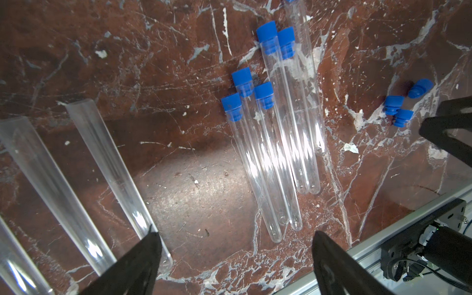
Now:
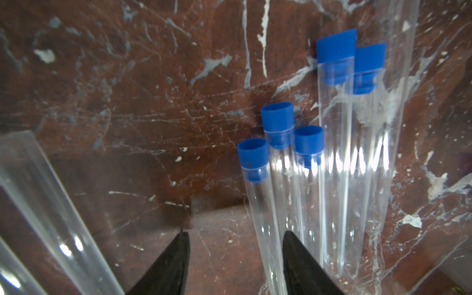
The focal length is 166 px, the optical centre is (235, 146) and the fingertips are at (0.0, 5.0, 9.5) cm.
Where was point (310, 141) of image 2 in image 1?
[263, 87]
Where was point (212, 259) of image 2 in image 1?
[216, 192]
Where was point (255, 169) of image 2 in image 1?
[233, 109]
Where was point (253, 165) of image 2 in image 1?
[232, 106]
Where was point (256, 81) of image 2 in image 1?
[226, 58]
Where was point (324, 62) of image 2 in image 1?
[262, 41]
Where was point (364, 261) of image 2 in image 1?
[326, 185]
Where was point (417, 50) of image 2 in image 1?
[317, 31]
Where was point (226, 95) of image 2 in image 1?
[209, 69]
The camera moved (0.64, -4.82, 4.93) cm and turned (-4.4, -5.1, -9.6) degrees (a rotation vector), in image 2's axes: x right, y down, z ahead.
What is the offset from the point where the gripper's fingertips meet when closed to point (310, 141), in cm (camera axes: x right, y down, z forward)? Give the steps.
Match in image 1: (263, 87)
Lens distortion: small, but non-square pixels can throw off triangulation
Depth ≈ 8.4 cm
Right of the camera = (x - centre x) * depth / focal length = (310 - 235) * 8.4 / 166 = 3.8 cm
Down from the camera = (y - centre y) * depth / focal length = (141 - 146) * 8.4 / 166 = -0.3 cm
From the fingertips = (right, down, depth) - fingertips = (3.8, -0.3, 8.4) - (0.0, 5.0, 9.5) = (3.8, -5.3, -1.1) cm
Between the fingers? no
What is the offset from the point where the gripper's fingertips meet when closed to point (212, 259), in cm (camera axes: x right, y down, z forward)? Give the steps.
Match in image 1: (216, 192)
Lens distortion: small
With the camera's turn undone = (216, 192) rotated by (4.4, 5.1, 9.6) degrees = (225, 176)
Disparity in y = 176 - 259 = -83 px
Pixels from centre = 176 - 146 = 30 px
Depth = (focal length * move down - pixels from centre * move ahead) / disparity = (166 * (-4.82) - 30 * 4.93) / (-83) = (-800.12 - 147.9) / (-83) = -948.02 / (-83) = 11.4 cm
Right of the camera ≈ -1.6 cm
Down from the camera ≈ 7.3 cm
From the fingertips = (right, down, depth) - fingertips = (-1.6, 7.3, 11.4) - (0.0, 5.0, 9.5) = (-1.6, 2.3, 1.9) cm
Between the fingers? no
